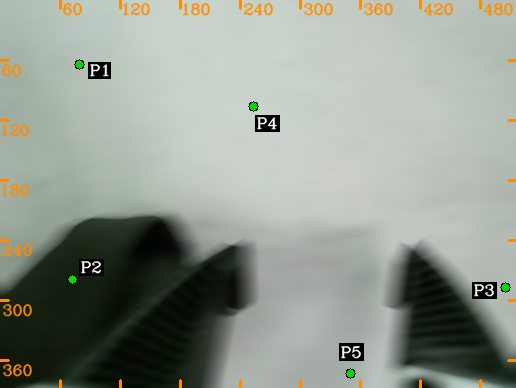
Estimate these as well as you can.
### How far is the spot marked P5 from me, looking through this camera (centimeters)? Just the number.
13.7

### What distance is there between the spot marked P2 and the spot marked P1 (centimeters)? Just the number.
8.4

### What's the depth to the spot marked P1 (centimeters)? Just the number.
16.1

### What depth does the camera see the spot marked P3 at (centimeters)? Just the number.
13.0

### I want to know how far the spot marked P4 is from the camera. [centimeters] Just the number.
14.8

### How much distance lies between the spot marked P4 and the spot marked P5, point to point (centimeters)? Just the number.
9.3

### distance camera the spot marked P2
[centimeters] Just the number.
11.6

